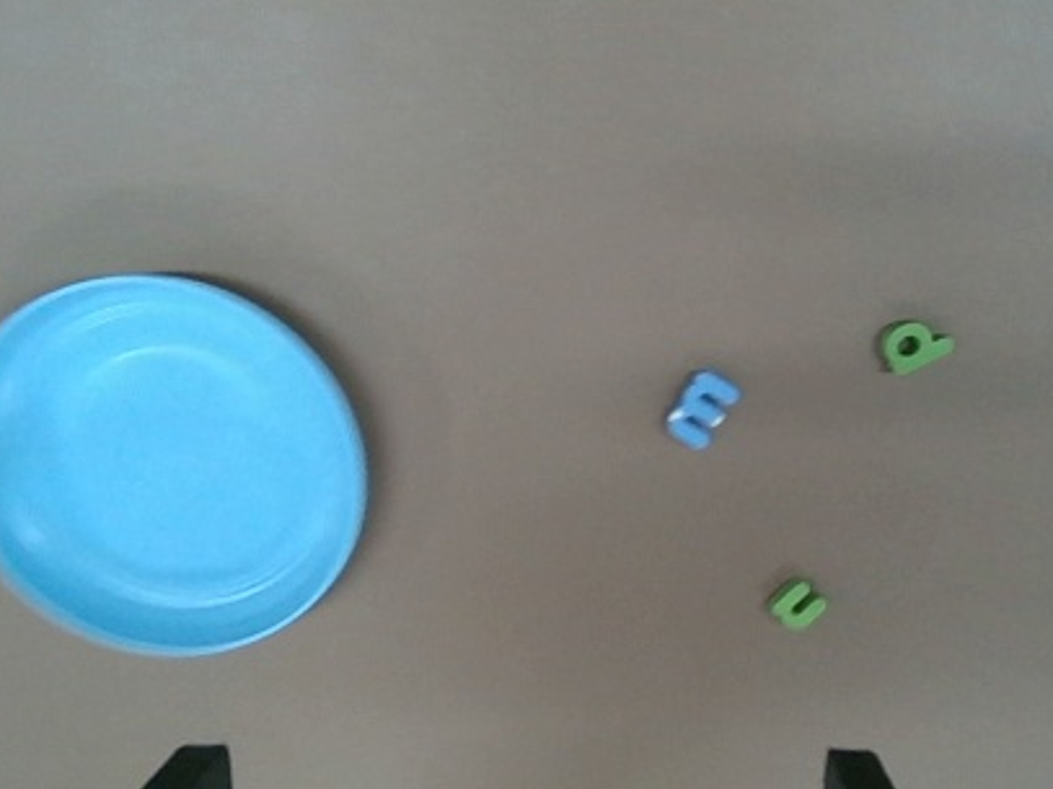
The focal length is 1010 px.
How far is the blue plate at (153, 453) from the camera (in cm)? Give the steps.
Actual span ≈ 19.8 cm
Edge pixels: (11, 318), (304, 610)
Span in pixels = sqrt((304 - 11)^2 + (610 - 318)^2) = 414 px
Depth = focal length * actual span / span in pixels = 1010 * 19.8 / 414 = 48.3 cm
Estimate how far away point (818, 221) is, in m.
0.492
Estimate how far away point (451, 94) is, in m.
0.466
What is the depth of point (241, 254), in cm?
48.5
